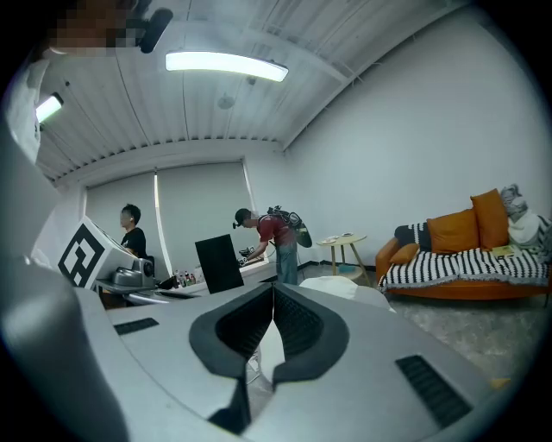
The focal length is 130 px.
So which is further, the point at <178, 171> or the point at <364, 131>?
The point at <178, 171>
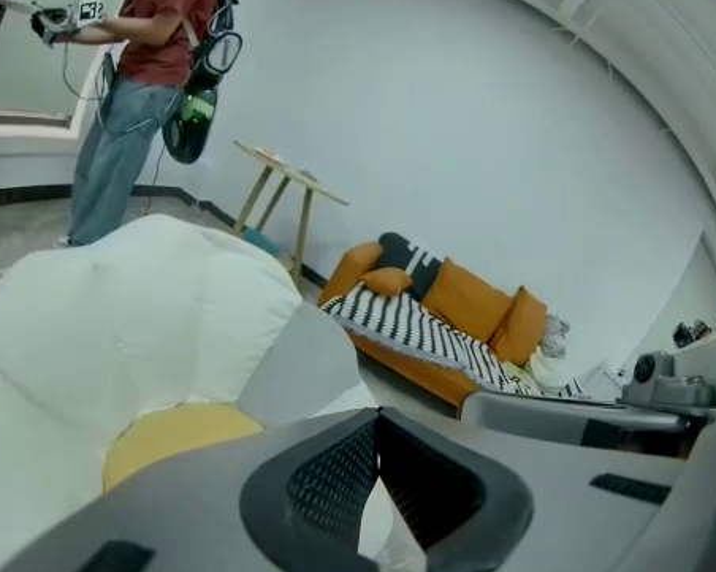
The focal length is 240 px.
So which is further, the point at <303, 78> or the point at <539, 379>?
The point at <303, 78>
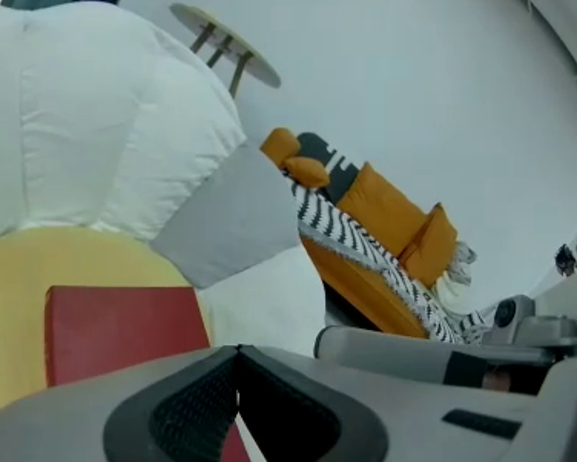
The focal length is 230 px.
So which is further, the point at <352, 381> or the point at <229, 223>?
The point at <229, 223>
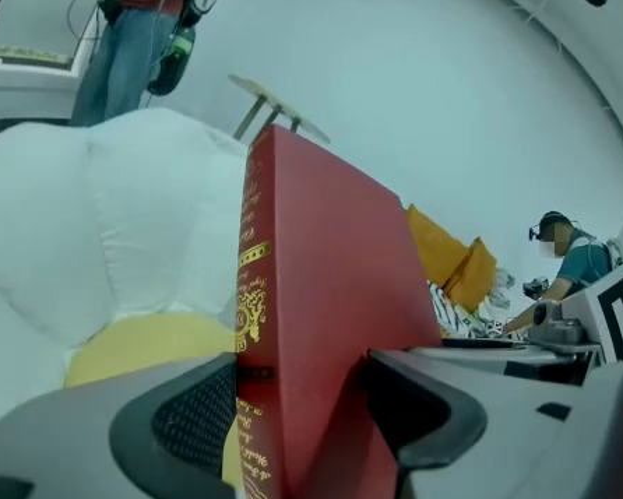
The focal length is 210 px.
So which is further, the point at <379, 178> or the point at <133, 334>?
The point at <379, 178>
